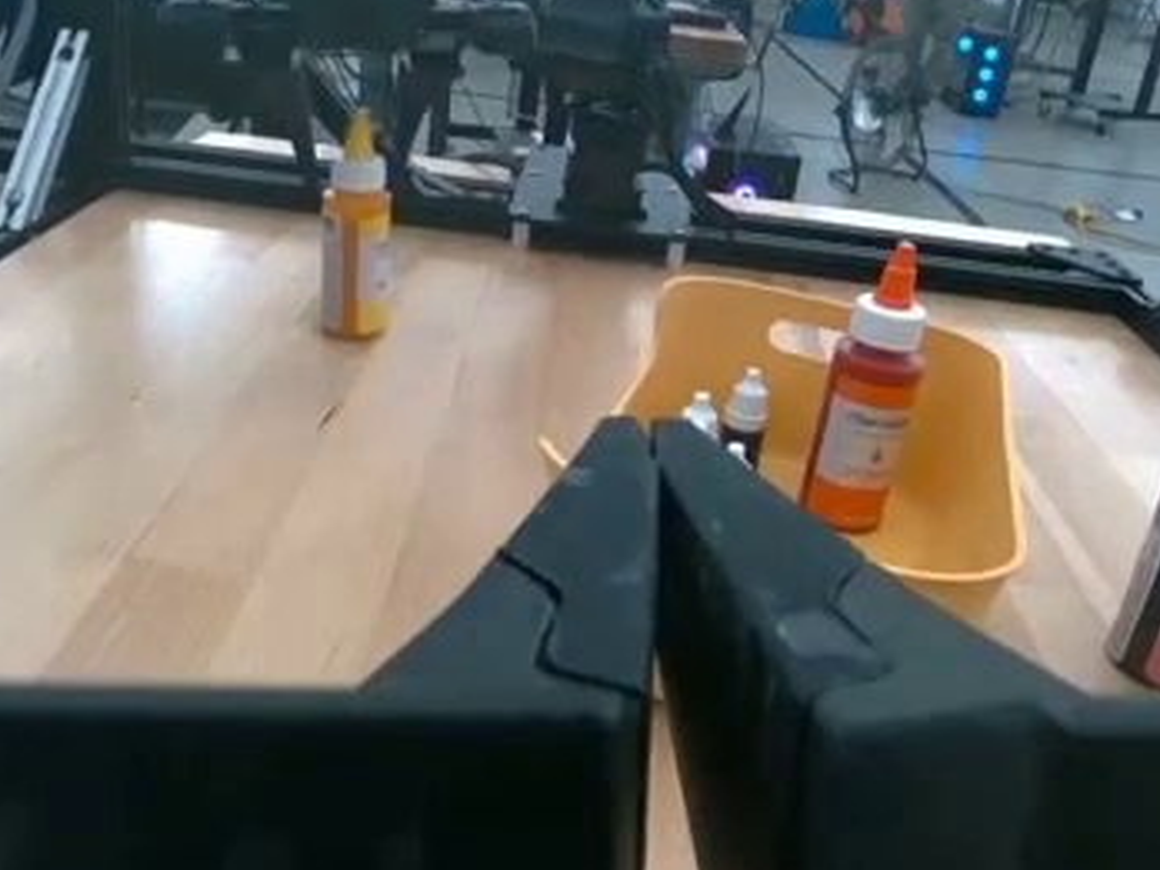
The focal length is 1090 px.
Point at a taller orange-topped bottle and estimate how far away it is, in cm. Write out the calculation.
Location: (875, 378)
Endpoints: (828, 374), (914, 398)
Span in pixels = sqrt((914 - 828)^2 + (398 - 374)^2) = 89 px
Real span ≈ 3.4 cm
Distance from the camera = focal length * real span / span in pixels = 1090 * 3.4 / 89 = 41.6 cm
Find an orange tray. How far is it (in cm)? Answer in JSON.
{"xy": [935, 515], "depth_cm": 43.7}
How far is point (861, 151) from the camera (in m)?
3.705
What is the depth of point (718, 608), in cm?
7.7
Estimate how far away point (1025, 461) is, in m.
0.528
